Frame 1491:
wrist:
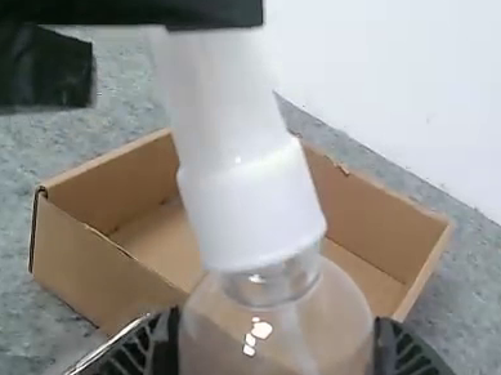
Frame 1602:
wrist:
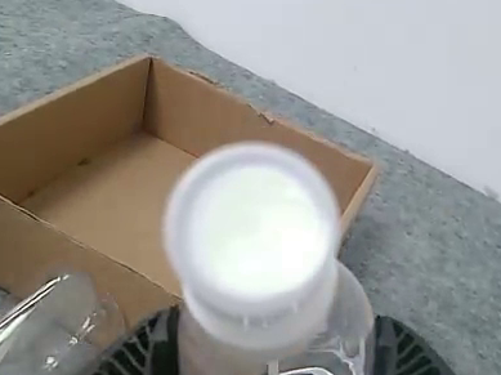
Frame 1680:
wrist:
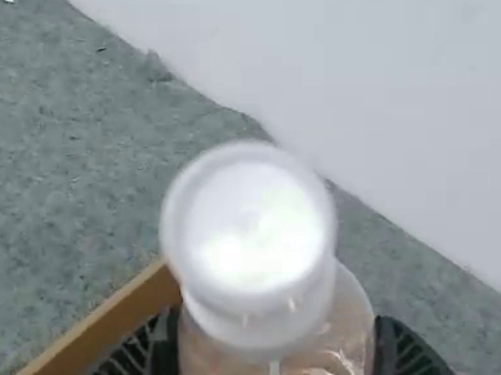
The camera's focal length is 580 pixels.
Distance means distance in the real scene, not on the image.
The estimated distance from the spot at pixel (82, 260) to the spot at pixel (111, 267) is 1.7cm.
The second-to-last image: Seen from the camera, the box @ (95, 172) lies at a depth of 33.3cm.
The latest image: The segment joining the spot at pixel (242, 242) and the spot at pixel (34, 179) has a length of 31.2cm.
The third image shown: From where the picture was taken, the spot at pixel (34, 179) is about 37.3cm away.
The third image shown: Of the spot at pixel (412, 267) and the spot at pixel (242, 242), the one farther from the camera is the spot at pixel (412, 267).
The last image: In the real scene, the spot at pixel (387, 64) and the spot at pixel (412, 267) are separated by 14.1cm, point to point.
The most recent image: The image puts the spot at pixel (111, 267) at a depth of 33.4cm.
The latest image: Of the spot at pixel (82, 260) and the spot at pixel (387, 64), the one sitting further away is the spot at pixel (387, 64).
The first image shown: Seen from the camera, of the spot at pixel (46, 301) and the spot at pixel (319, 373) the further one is the spot at pixel (46, 301).
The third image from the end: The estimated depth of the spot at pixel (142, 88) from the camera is 45.4cm.
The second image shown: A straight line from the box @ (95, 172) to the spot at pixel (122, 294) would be 13.1cm long.
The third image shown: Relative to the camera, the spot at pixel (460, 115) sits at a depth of 37.3cm.
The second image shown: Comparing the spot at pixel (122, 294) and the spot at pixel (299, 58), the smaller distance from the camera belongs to the spot at pixel (122, 294).
